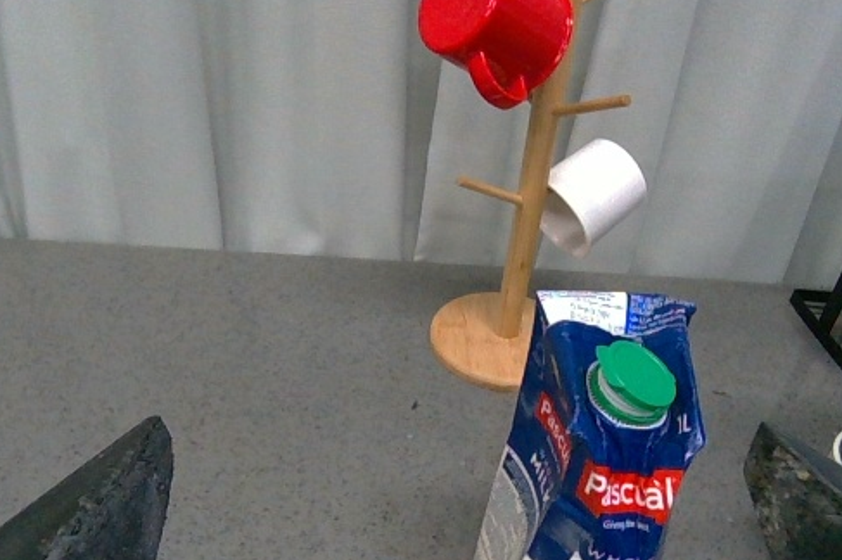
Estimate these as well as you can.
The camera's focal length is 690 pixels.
the cup at pixel (497, 21) offset from gripper (L/R)	right: 5.1 centimetres
camera depth of the cup at pixel (497, 21)	38.7 centimetres
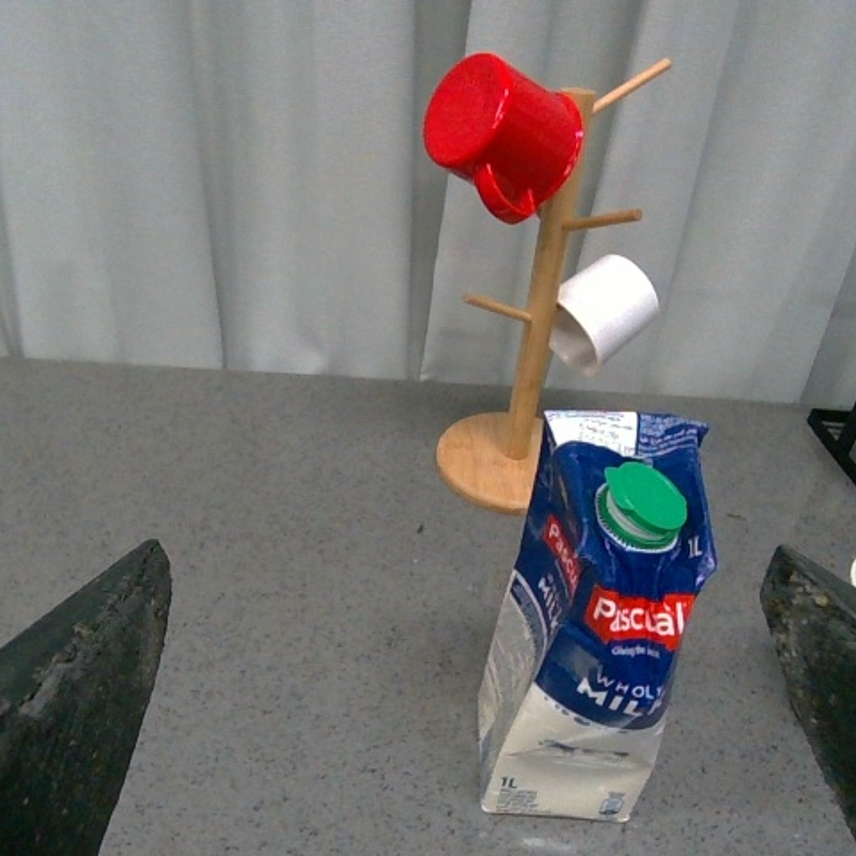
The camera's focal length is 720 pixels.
the cup at pixel (505, 132) offset from gripper (L/R)	right: 5.1 centimetres
camera depth of the cup at pixel (505, 132)	38.8 centimetres
